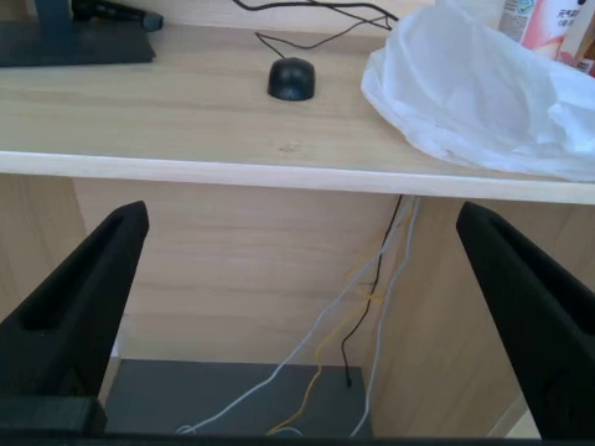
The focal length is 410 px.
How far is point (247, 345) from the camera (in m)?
1.161
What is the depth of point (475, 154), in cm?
31.1
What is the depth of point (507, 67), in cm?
26.7
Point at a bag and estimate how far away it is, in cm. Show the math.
Pixel: (500, 86)
Edges: (499, 169), (554, 61)
Apparent size = sqrt((554 - 499)^2 + (169 - 61)^2) = 121 px
Actual size ≈ 8.5 cm
Distance = focal length * actual size / apparent size = 410 * 8.5 / 121 = 28.8 cm
